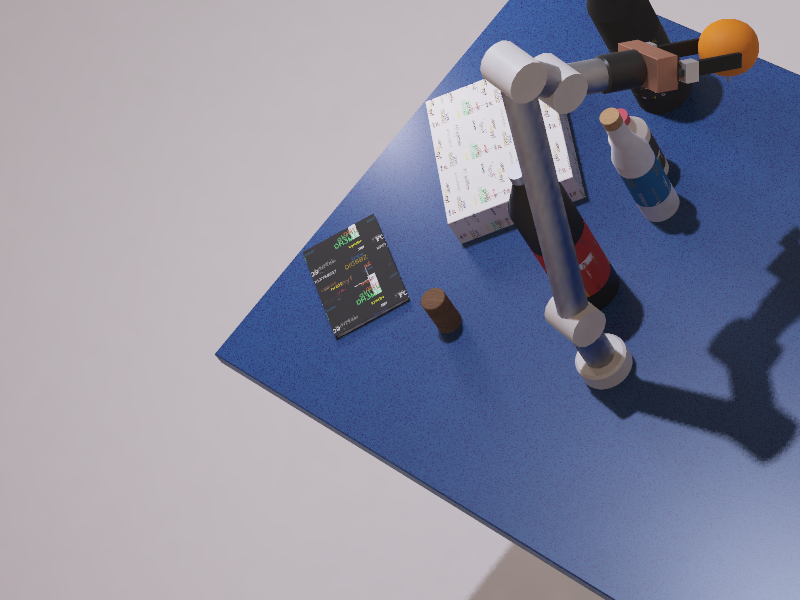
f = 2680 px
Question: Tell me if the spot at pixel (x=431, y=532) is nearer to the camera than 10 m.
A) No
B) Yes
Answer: B) Yes

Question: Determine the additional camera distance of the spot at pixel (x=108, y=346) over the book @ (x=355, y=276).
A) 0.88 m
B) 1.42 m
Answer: B) 1.42 m

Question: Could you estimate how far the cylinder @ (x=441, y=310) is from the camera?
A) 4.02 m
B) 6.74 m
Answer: A) 4.02 m

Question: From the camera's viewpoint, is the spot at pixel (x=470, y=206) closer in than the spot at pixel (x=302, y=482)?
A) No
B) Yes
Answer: B) Yes

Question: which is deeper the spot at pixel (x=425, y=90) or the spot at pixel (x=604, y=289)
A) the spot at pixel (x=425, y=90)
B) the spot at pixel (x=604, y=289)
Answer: A) the spot at pixel (x=425, y=90)

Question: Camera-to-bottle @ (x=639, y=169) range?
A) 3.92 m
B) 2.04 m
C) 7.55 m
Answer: A) 3.92 m

